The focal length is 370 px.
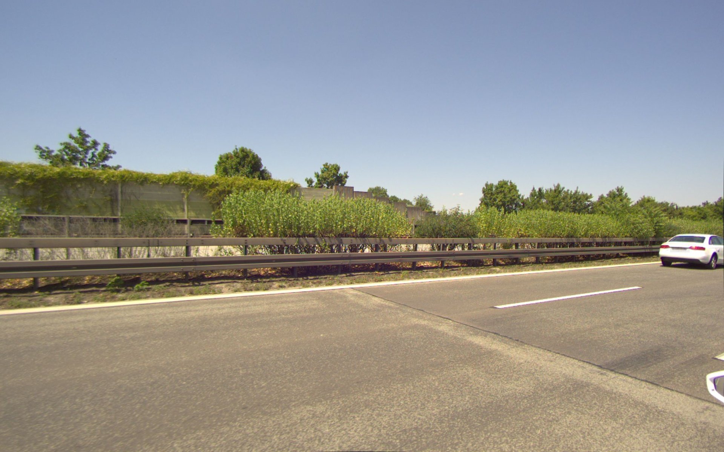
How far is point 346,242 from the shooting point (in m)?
10.7

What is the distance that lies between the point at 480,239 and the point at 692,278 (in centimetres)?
642

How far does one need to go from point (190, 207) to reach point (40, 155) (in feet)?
41.5

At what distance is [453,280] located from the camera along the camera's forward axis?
10.7m

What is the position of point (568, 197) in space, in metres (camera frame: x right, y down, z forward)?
(29.44, -4.25, 53.53)

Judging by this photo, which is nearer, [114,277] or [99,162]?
[114,277]

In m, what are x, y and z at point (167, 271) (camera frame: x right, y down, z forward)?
(-4.27, 0.88, 8.03)

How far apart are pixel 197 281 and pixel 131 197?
20584mm

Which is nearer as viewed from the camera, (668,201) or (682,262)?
(682,262)

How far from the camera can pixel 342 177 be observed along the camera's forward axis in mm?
40212

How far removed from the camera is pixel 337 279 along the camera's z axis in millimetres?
9913

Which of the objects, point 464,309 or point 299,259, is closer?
point 464,309

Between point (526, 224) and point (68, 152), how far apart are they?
1318 inches

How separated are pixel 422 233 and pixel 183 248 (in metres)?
8.13

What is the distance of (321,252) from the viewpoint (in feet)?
33.8

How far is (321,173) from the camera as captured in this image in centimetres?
3850

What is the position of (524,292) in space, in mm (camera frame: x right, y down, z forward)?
(3815, 1455, 8881)

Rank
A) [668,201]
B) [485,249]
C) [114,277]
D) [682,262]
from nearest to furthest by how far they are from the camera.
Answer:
[114,277]
[485,249]
[682,262]
[668,201]

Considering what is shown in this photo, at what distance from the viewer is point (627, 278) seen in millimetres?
11756

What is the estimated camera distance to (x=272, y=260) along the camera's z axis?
9370 millimetres

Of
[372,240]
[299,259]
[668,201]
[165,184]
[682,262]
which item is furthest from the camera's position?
[668,201]

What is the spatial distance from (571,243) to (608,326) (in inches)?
507

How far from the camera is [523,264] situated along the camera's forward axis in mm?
14539
